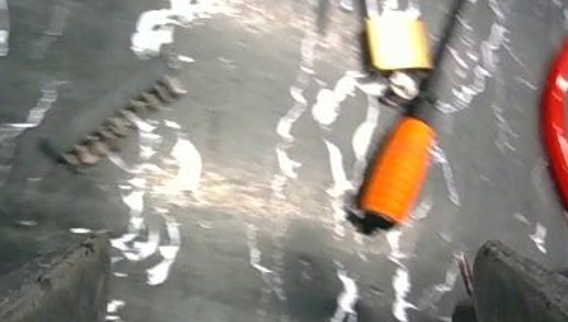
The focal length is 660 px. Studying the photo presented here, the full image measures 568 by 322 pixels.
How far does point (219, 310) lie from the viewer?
345 millimetres

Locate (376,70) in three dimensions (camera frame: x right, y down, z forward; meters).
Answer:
(0.056, -0.054, 0.394)

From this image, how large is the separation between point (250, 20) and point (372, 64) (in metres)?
0.078

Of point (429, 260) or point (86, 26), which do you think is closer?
point (86, 26)

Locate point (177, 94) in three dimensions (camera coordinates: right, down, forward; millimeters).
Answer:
(-57, -36, 358)

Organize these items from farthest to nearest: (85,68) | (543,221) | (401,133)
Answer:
(543,221) → (401,133) → (85,68)

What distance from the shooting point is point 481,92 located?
0.415 meters

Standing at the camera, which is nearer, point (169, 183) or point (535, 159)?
point (169, 183)

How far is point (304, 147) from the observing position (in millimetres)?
375

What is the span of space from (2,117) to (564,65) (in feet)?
1.128

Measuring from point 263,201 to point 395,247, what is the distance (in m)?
0.083

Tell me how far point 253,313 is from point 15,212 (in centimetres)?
13.2

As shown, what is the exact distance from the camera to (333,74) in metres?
0.389

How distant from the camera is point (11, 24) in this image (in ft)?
1.125

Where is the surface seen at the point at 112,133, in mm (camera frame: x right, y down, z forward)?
(-89, -14, 343)

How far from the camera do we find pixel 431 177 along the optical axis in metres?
0.394

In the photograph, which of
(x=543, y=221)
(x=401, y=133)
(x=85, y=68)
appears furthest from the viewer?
(x=543, y=221)

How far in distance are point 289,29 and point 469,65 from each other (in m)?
0.120

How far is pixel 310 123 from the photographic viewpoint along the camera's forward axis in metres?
0.379

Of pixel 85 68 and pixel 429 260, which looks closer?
pixel 85 68

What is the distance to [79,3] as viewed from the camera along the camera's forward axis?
355 millimetres

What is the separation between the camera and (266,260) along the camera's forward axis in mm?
357

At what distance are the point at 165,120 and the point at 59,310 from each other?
0.242 m
